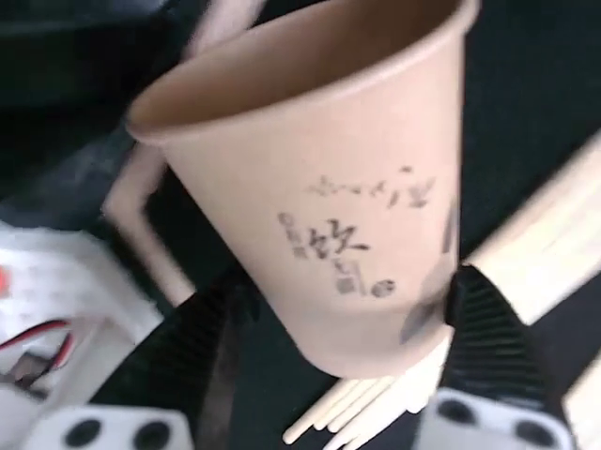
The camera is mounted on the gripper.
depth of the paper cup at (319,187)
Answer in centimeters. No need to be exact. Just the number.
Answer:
8
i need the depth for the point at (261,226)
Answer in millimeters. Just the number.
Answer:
92
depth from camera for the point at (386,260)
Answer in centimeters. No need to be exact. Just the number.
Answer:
10
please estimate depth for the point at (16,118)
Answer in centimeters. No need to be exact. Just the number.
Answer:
13
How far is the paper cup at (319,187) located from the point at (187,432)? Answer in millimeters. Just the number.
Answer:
51
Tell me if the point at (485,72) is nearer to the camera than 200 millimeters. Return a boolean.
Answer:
true
